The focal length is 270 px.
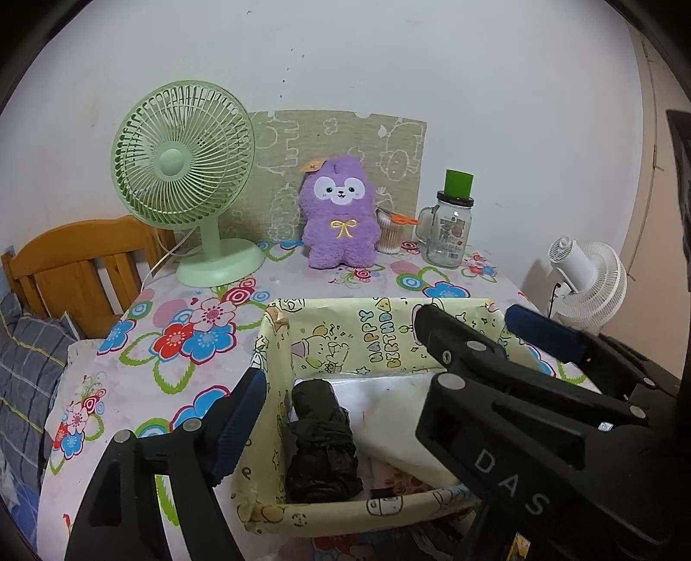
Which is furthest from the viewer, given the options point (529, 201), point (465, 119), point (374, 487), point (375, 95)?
point (529, 201)

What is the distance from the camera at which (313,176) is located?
0.441m

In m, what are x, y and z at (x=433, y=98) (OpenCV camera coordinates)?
(0.181, -0.430, 0.419)

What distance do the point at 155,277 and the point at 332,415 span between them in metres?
0.440

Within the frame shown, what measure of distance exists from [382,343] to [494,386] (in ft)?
0.500

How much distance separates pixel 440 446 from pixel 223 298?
1.227 ft

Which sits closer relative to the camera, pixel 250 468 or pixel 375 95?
pixel 250 468

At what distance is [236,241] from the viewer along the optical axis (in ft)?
1.620

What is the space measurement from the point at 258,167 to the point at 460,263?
0.448 metres

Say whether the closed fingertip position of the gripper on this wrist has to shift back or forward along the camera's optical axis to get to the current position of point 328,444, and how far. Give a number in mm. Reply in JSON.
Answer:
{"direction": "forward", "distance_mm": 30}

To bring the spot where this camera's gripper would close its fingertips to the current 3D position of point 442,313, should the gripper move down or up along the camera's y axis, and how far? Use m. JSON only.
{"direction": "up", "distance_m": 0.030}

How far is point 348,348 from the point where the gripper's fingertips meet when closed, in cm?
9.1

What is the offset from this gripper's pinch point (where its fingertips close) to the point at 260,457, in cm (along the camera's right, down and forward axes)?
(-4.4, 4.3, -1.9)

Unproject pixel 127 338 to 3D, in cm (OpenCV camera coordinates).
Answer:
(-30.9, 5.1, 27.4)

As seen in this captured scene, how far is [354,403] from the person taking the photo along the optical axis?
222mm

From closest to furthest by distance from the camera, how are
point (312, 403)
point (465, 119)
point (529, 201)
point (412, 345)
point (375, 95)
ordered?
point (312, 403) < point (412, 345) < point (375, 95) < point (465, 119) < point (529, 201)

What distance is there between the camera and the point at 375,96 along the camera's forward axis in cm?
41.1

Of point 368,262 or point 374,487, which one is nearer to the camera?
point 374,487

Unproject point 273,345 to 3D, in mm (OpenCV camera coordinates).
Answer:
(-52, 30, 178)

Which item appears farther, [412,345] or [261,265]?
[261,265]

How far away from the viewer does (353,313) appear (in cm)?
20.5

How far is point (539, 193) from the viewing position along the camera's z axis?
1.847ft

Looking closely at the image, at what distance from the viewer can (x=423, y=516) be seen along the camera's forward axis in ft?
0.268

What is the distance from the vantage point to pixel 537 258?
68.6 centimetres

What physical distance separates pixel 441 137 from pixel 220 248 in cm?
50.7

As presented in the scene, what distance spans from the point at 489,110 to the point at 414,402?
63.7 centimetres

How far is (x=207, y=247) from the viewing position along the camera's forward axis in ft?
1.359
